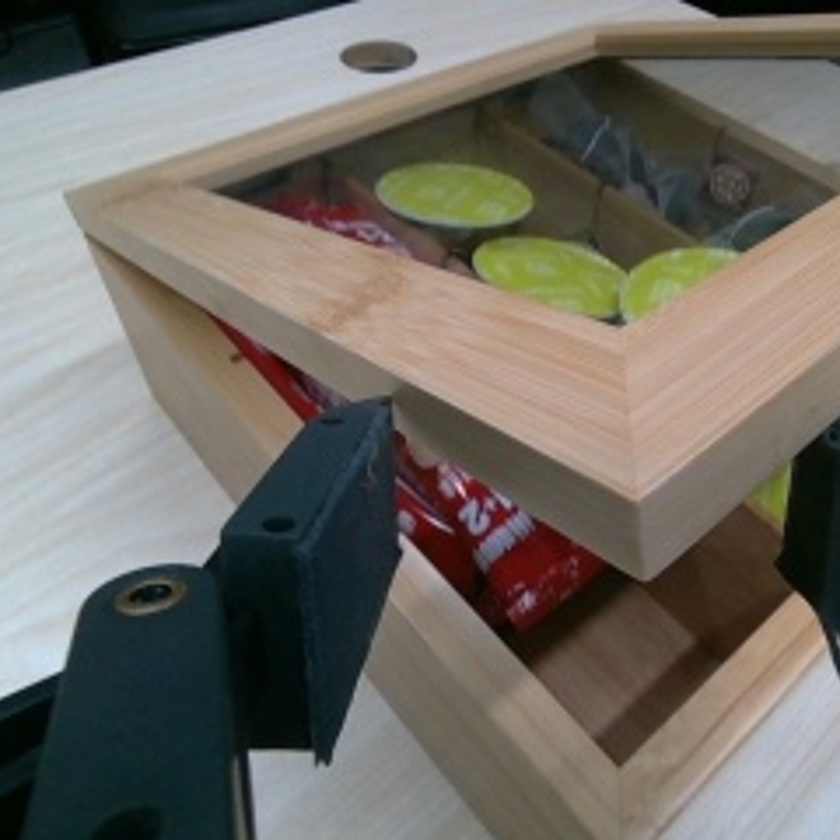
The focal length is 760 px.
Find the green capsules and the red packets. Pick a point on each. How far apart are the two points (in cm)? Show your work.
Green capsules: at (449, 194), depth ≈ 25.2 cm
Red packets: at (491, 526), depth ≈ 16.5 cm
Offset across the image ≈ 10.0 cm
Depth offset = 25.2 - 16.5 = 8.7 cm
Distance = √(offset across the image² + depth offset²) = √(10.0² + 8.7²) = 13.3 cm
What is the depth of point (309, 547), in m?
0.069
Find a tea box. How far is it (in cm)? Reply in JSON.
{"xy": [491, 698], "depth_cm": 14.3}
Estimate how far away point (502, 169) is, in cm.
27.2
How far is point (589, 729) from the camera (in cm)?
20.8
